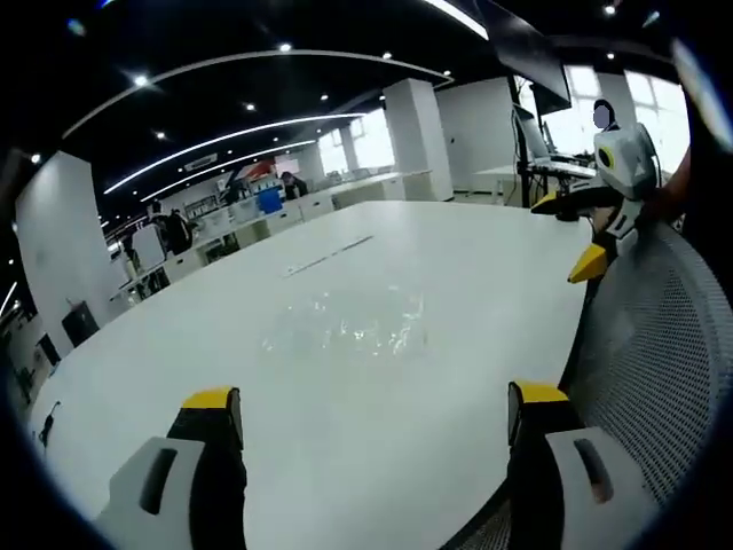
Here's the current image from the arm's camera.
how far is it pixel [479, 449] to pixel [298, 410]
I need it in cm. Number only.

19

distance from camera to pixel [321, 131] (cm)? Number only.

600

Judging by depth only, is pixel [479, 449] nearer to the viewer than pixel [400, 180]?

Yes

What is the true 3D distance from pixel [501, 158] to pixel [231, 218] (cm)? Number only.

502

Along the viewing direction, how far away is pixel [298, 410] (cm)? Number only.

23

Tell which is farther away: pixel [501, 158] or pixel [473, 212].

pixel [501, 158]

Camera-to-pixel [231, 218] range (cm)? Number only.

227

distance from pixel [473, 212] to pixel [400, 180] (cm)? Number only.

322

